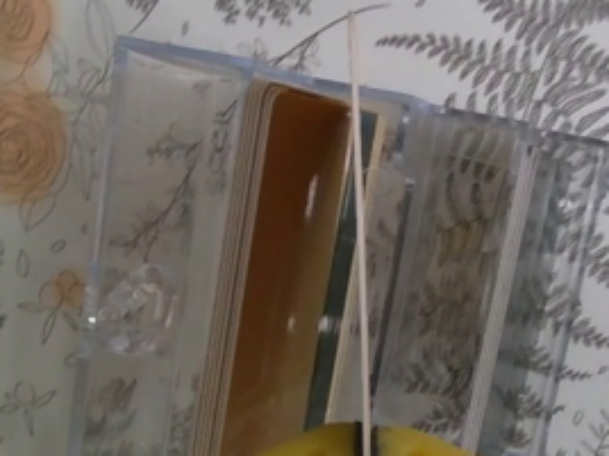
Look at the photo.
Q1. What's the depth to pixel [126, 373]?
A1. 22.7 cm.

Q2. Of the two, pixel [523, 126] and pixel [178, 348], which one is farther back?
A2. Pixel [178, 348].

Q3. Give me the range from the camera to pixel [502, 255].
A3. 19.5 cm.

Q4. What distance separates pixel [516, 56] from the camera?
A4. 18.8 cm.

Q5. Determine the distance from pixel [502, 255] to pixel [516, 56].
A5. 5.9 cm.

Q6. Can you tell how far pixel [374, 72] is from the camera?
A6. 19.7 cm.

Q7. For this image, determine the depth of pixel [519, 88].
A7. 18.9 cm.

